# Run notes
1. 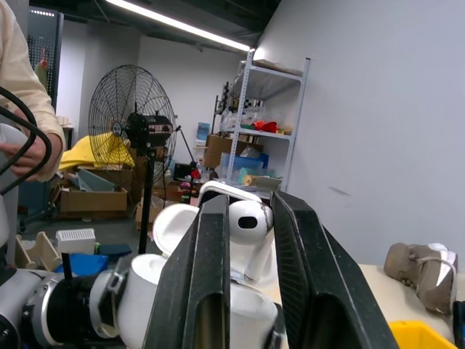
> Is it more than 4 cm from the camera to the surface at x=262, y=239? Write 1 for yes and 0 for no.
1
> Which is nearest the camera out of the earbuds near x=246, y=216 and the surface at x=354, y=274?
surface at x=354, y=274
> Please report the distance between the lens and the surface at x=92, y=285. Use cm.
26
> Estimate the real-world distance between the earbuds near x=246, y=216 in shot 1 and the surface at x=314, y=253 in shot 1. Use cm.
4
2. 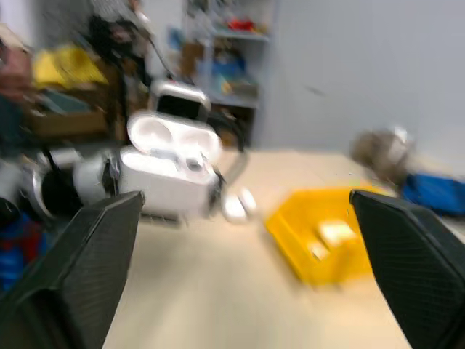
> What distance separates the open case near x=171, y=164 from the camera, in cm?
21
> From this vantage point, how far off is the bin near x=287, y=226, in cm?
39
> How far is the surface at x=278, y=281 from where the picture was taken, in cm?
35
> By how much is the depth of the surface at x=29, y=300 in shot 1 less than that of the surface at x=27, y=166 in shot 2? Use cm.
5
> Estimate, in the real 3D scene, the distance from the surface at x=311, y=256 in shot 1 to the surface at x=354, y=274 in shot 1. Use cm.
1
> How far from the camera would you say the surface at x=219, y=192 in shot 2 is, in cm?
25
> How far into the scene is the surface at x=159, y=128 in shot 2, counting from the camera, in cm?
22
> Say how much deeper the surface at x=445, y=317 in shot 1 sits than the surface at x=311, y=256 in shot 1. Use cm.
48
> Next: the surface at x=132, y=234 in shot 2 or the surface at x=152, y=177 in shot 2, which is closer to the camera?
surface at x=132, y=234 in shot 2
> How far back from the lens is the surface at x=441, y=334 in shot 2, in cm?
6
